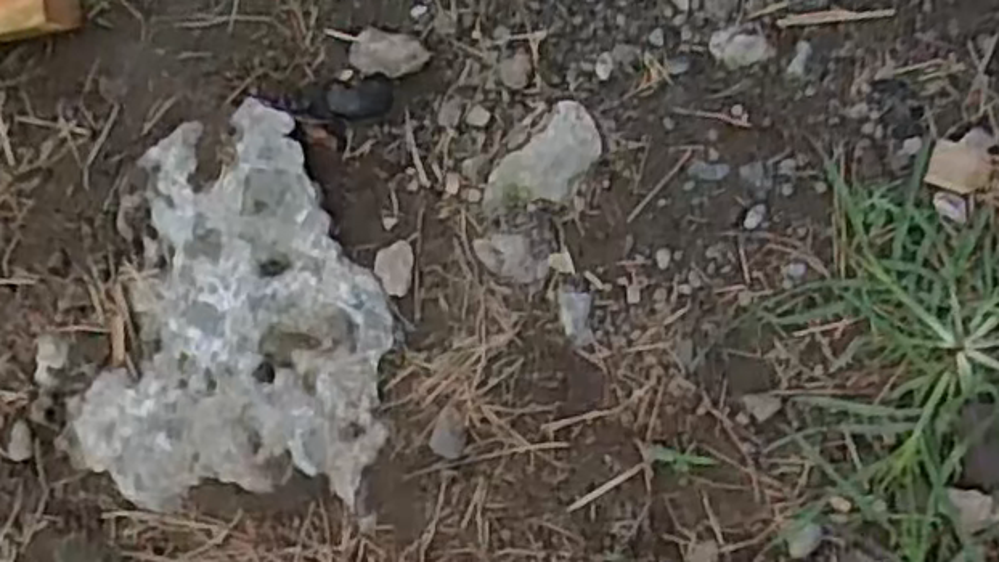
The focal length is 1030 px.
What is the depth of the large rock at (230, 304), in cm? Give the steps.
Endpoints: (254, 100), (254, 493)
Physical span ≈ 27.1 cm
Apparent span = 493 - 100 = 393 px
Distance = focal length * physical span / apparent span = 1030 * 27.1 / 393 = 71.0 cm
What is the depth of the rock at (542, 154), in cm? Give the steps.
Endpoints: (589, 112), (489, 214)
Physical span ≈ 9.6 cm
Apparent span = sqrt((589 - 489)^2 + (214 - 112)^2) = 143 px
Distance = focal length * physical span / apparent span = 1030 * 9.6 / 143 = 69.1 cm
